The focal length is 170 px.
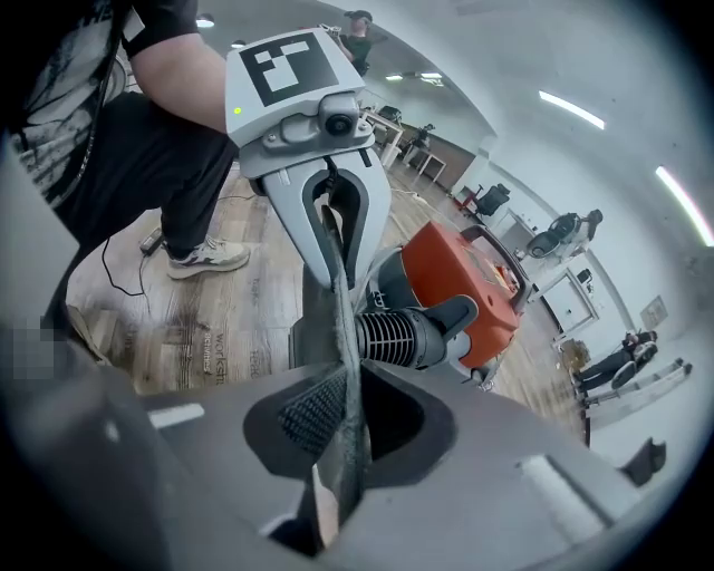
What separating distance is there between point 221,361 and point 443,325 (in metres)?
0.499

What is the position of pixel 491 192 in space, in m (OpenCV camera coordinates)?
(2.833, -1.821, 2.773)

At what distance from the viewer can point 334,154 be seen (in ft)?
0.377

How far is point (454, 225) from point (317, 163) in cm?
243.3

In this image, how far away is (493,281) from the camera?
0.647ft

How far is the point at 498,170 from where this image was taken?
286.6 centimetres

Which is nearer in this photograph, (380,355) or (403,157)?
(380,355)

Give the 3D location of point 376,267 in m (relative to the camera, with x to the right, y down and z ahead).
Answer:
(0.029, -0.017, 0.258)

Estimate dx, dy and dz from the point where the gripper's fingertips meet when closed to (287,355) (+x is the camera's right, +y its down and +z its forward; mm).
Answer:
(-187, 160, 316)

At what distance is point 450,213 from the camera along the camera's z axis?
2423 mm

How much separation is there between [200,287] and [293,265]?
1.083 ft

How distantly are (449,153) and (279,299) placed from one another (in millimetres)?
5592

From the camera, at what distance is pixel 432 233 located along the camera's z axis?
20.0 cm

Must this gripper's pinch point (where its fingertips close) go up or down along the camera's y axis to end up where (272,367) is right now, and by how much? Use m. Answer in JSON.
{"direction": "down", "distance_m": 0.183}

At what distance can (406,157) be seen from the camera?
407.0 centimetres

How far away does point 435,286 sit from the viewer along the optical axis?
0.181 meters

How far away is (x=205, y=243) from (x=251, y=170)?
47.2 centimetres

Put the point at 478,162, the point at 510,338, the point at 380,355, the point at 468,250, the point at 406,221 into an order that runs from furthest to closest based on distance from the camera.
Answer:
the point at 478,162 → the point at 406,221 → the point at 468,250 → the point at 510,338 → the point at 380,355

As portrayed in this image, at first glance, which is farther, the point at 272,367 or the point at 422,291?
the point at 272,367

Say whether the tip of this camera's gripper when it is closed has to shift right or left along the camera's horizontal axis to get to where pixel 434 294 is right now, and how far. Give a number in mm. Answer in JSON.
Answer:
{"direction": "right", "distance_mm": 94}

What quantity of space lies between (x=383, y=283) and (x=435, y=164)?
560.3cm

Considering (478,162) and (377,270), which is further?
(478,162)

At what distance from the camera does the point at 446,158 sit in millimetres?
3839

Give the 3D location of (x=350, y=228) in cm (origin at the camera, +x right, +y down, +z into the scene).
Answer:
(-0.6, -4.2, 13.7)

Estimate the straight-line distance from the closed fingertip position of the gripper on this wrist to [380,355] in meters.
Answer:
0.032

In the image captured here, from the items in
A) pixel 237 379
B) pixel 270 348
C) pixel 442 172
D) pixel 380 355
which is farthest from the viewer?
pixel 442 172

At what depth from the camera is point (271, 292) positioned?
1.684 feet
